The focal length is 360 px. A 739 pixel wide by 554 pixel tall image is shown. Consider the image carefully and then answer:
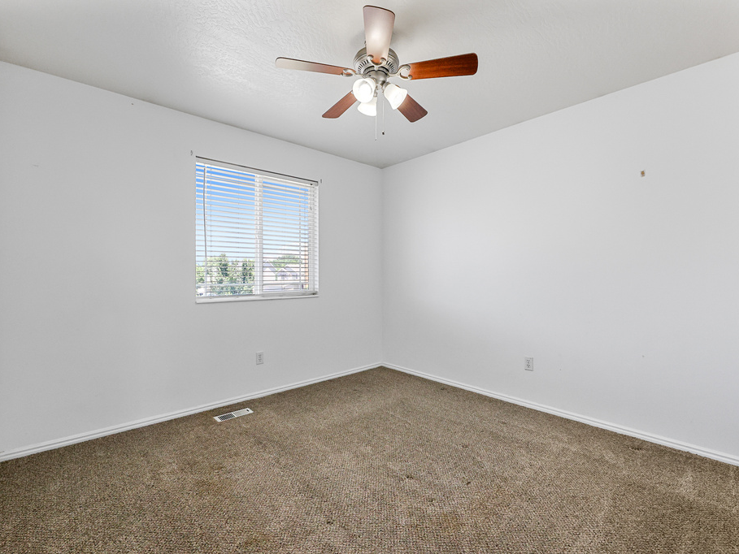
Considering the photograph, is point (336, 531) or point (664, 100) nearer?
point (336, 531)

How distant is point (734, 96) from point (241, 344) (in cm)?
393

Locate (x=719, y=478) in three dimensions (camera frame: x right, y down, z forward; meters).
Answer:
(1.96, 1.13, 2.05)

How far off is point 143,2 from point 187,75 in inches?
24.9

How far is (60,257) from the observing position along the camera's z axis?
2416mm

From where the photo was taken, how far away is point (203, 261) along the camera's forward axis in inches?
123

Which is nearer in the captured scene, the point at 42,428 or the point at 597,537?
the point at 597,537

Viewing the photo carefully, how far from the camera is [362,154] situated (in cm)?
400

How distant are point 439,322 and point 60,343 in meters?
3.18

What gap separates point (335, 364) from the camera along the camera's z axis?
4.04m

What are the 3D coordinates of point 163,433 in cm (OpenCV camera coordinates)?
(-149, 113, 262)

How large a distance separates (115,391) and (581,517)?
298 centimetres

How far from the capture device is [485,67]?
2350mm

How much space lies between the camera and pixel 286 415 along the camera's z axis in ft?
9.73

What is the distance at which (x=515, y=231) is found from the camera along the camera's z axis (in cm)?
329

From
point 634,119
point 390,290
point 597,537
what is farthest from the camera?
point 390,290

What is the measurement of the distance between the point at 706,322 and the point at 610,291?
56 cm

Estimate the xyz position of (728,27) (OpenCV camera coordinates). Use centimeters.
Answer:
(193, -135, 198)

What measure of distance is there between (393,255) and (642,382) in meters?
2.64

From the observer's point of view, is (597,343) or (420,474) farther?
(597,343)

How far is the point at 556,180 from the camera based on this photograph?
9.88ft

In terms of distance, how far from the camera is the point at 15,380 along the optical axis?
2.26 m

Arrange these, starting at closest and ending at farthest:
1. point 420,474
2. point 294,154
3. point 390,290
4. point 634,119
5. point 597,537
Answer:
1. point 597,537
2. point 420,474
3. point 634,119
4. point 294,154
5. point 390,290
